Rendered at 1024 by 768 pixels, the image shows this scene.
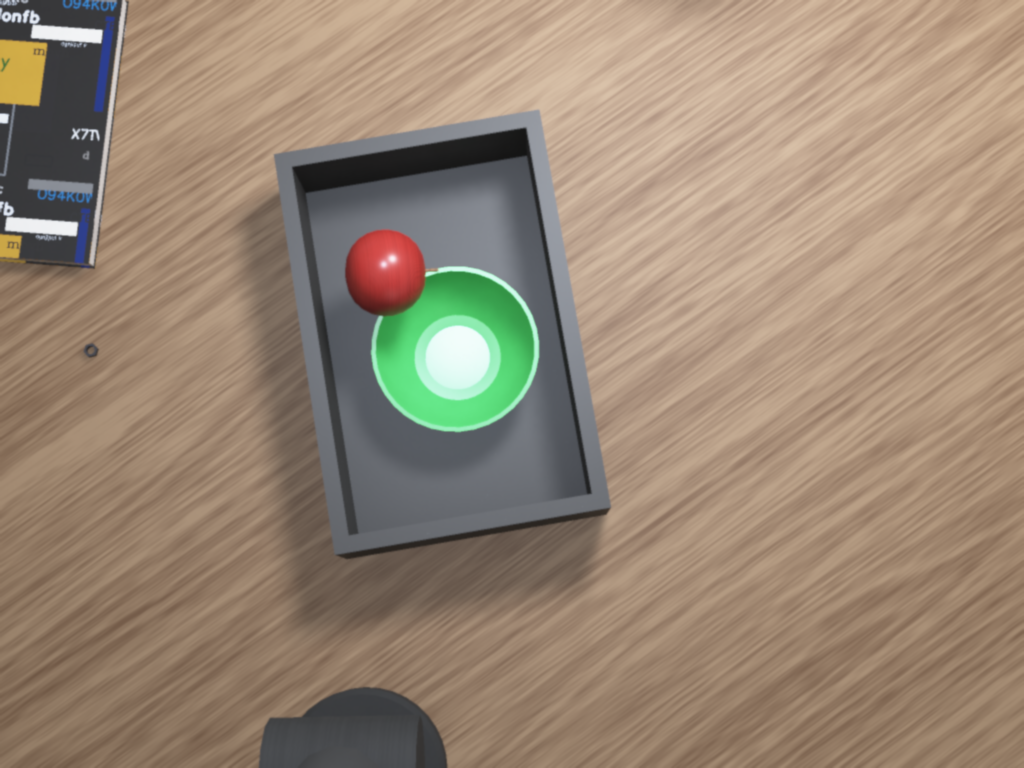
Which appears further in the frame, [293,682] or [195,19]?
[195,19]

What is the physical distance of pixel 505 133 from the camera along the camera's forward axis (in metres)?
1.171

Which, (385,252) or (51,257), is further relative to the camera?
(51,257)

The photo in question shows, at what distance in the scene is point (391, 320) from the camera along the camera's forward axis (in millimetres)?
1186

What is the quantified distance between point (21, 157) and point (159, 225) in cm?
11.8

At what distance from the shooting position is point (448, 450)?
1201 mm

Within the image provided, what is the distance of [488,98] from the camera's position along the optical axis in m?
1.247

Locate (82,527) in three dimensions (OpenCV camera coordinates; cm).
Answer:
(-32.8, 11.0, 119.9)

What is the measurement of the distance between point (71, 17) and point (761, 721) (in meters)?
0.764

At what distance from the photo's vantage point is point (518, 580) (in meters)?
1.188

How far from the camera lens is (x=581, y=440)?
3.745 ft

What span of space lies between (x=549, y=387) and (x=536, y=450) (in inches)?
1.96

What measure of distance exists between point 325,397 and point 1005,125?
1.885ft

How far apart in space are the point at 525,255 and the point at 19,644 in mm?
486

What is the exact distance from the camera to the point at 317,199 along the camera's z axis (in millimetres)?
1233

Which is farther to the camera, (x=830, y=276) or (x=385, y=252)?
(x=830, y=276)

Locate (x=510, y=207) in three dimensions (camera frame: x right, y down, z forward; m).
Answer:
(-0.001, -0.138, 1.230)

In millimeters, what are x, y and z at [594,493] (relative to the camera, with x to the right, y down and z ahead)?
(59, 78, 1123)

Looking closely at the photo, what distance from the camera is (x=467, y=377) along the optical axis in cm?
120.6

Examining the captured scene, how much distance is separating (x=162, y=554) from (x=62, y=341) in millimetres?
185

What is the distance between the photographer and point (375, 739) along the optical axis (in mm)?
1007
